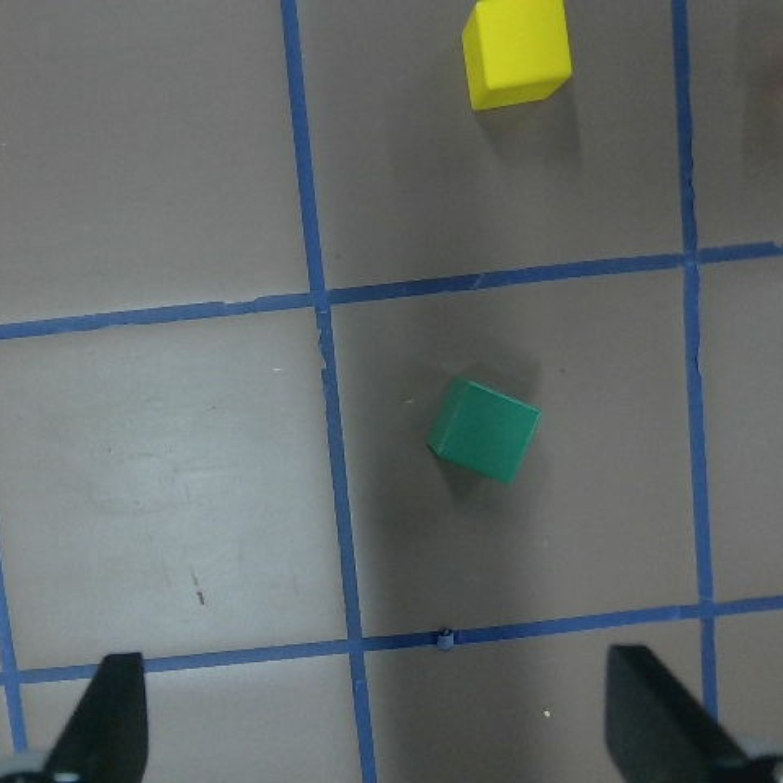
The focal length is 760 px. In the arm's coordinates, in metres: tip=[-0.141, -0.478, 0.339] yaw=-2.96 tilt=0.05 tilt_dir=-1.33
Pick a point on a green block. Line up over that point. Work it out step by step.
Green block: pixel (482, 431)
Where the gripper would land: (335, 448)
Offset right in the image: about 0.086 m
Offset up in the image: about 0.016 m
Image right, in the arm's axes = (cos(yaw), sin(yaw)) = (cos(-2.96), sin(-2.96)) = (-0.984, -0.181)
Image up, in the arm's axes = (-sin(yaw), cos(yaw)) = (0.181, -0.984)
Move = offset right * image right + offset up * image up = 0.086 * (-0.984, -0.181) + 0.016 * (0.181, -0.984) = (-0.082, -0.031) m
New position = tip + move = (-0.141, -0.478) + (-0.082, -0.031) = (-0.223, -0.509) m
Distance to move = sqrt((-0.082)^2 + (-0.031)^2) = 0.088 m
Already lined up (within 0.02 m)? 0.088 >= 0.02, so no
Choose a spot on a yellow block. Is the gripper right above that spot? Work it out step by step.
Yellow block: pixel (514, 39)
Where the gripper would land: (335, 448)
Offset right in the image: about 0.105 m
Offset up in the image: about 0.238 m
Image right, in the arm's axes = (cos(yaw), sin(yaw)) = (cos(-2.96), sin(-2.96)) = (-0.984, -0.181)
Image up, in the arm's axes = (-sin(yaw), cos(yaw)) = (0.181, -0.984)
Move = offset right * image right + offset up * image up = 0.105 * (-0.984, -0.181) + 0.238 * (0.181, -0.984) = (-0.060, -0.253) m
New position = tip + move = (-0.141, -0.478) + (-0.060, -0.253) = (-0.201, -0.731) m
Distance to move = sqrt((-0.060)^2 + (-0.253)^2) = 0.260 m
Lined up (within 0.02 m)? 0.260 >= 0.02, so no
